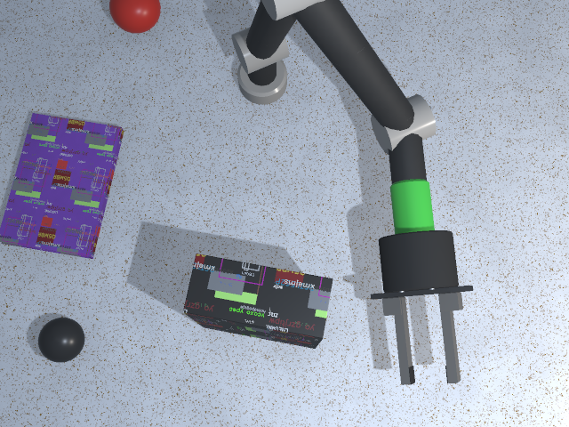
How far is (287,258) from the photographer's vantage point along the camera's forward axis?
91.0cm

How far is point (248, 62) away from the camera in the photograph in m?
0.846

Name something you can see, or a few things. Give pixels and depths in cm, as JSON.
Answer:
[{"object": "book", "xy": [61, 186], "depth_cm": 91.9}]

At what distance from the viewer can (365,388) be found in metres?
0.867

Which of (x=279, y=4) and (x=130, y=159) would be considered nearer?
(x=279, y=4)

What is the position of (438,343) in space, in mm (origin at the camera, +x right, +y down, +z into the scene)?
(203, 171, 881)

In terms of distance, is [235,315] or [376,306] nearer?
[235,315]

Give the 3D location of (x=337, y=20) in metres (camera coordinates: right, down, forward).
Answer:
(0.048, -0.175, 0.606)

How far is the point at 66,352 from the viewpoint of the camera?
0.833m

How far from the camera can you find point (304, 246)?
914 millimetres

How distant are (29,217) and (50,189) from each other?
4.6 centimetres

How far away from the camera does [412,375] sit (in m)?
0.759

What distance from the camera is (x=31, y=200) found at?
2.997 feet

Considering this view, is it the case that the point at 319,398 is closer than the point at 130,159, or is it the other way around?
the point at 319,398

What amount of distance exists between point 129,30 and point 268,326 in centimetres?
50.6

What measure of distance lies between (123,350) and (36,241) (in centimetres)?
18.8

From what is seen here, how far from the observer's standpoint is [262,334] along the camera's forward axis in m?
0.794

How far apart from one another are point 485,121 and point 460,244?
186 millimetres
